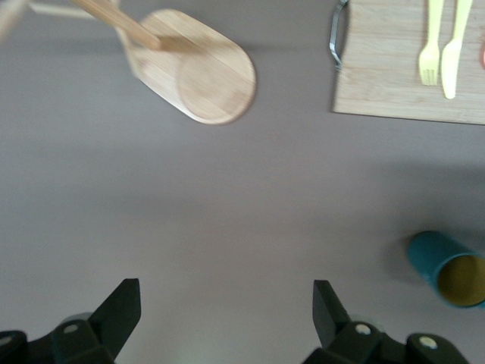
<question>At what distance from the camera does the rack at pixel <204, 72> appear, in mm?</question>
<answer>About 477 mm.</answer>
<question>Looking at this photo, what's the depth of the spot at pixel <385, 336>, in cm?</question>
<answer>About 10.3 cm.</answer>
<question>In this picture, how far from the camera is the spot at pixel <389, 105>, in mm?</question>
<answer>I'd estimate 444 mm.</answer>
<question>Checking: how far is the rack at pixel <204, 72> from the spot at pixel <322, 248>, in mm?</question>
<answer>It's about 359 mm.</answer>
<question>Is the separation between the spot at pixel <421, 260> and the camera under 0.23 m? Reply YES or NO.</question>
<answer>NO.</answer>
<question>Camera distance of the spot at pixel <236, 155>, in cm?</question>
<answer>Approximately 50.4 cm.</answer>
